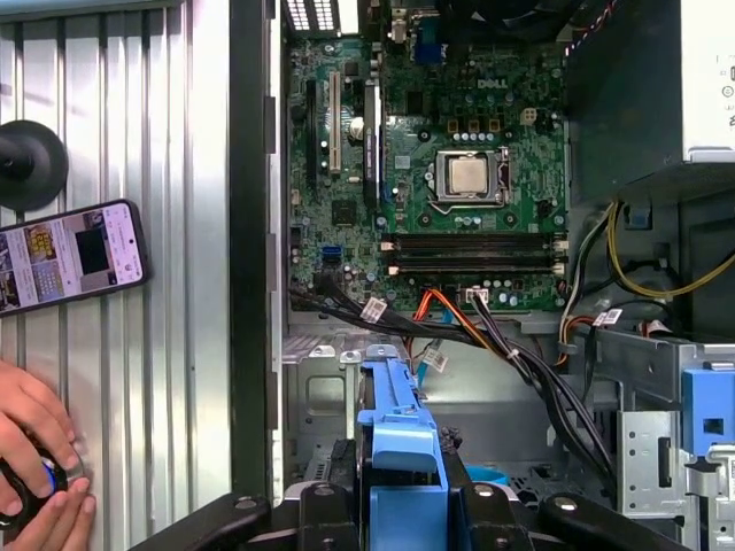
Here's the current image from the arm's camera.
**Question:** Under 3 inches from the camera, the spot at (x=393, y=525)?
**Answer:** no

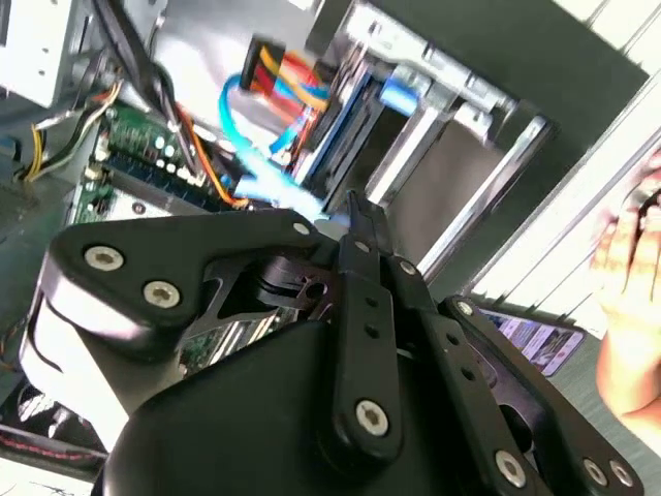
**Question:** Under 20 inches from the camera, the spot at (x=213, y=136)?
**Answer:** yes

